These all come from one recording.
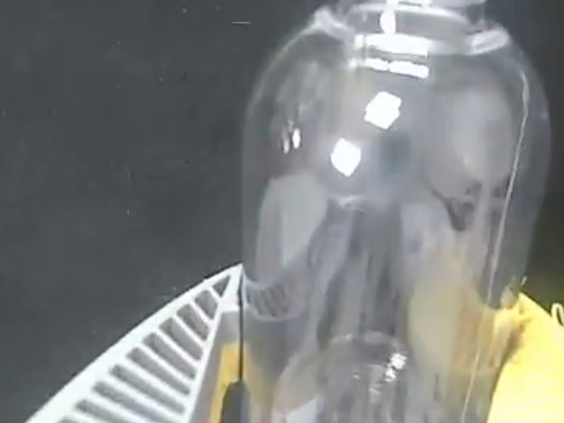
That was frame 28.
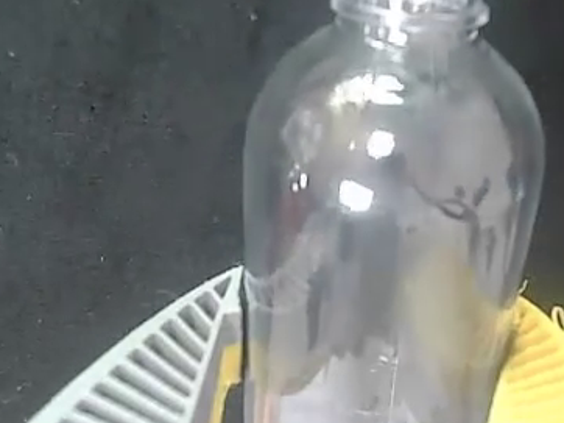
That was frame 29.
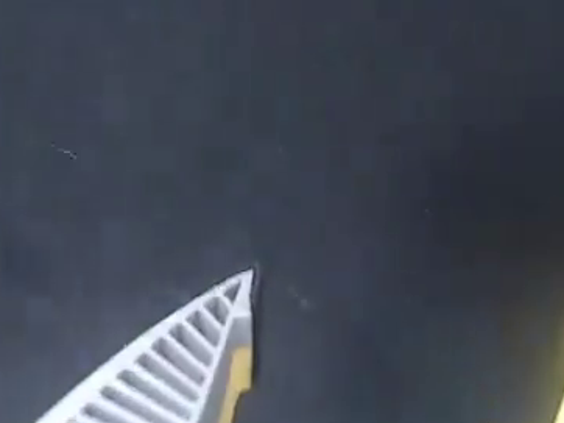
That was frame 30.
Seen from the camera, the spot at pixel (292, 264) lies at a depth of 193mm.
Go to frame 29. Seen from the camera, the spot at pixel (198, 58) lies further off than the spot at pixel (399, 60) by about 99mm.
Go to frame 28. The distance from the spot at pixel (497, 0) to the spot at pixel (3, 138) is 153mm.
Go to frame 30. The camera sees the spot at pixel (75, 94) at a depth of 196mm.
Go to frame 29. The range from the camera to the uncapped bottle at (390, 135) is 89mm.
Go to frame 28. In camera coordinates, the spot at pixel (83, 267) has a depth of 226mm.
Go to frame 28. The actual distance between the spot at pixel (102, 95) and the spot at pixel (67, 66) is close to 14mm.
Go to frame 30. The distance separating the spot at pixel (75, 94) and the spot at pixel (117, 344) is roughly 69mm.
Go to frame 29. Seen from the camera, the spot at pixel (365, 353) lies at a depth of 98mm.
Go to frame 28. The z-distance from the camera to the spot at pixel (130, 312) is 224mm.
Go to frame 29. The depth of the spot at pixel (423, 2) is 88mm.
